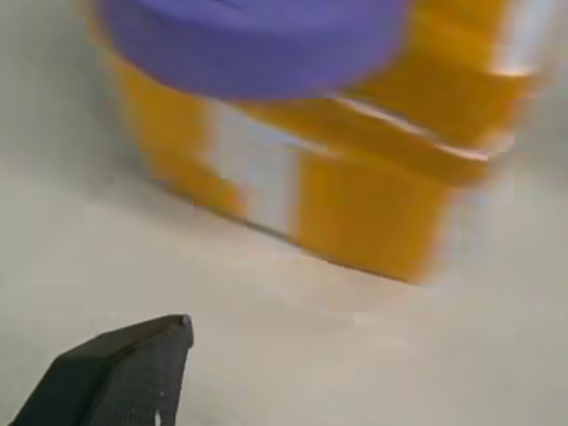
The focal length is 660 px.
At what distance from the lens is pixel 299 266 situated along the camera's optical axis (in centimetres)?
31.1

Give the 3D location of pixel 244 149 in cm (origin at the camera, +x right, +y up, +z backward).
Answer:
(-1.5, 2.5, -26.9)

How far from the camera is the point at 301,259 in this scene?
31.4 cm

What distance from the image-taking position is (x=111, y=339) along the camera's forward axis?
0.09 metres

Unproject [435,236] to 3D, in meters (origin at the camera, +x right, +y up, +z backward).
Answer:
(0.060, -0.009, -0.259)

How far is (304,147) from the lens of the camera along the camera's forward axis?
248 millimetres

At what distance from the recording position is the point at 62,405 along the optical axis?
7.0 centimetres

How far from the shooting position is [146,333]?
0.09m

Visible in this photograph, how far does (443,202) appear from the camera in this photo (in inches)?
9.38

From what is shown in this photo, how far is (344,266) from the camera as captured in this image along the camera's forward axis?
0.31 meters

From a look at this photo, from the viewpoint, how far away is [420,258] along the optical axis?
0.27m
